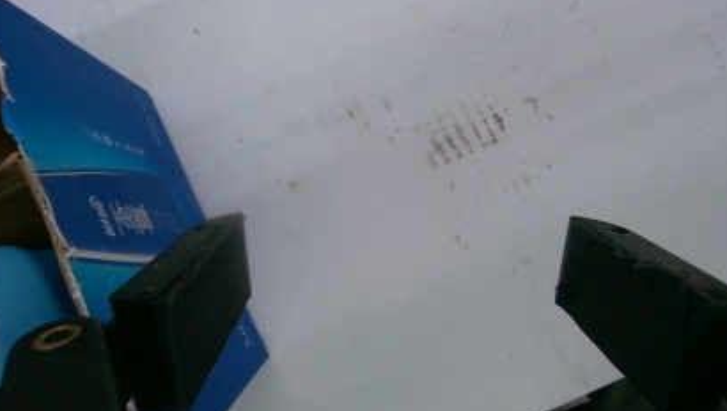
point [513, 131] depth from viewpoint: 0.32 m
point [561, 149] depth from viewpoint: 0.32 m
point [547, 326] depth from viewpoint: 0.32 m
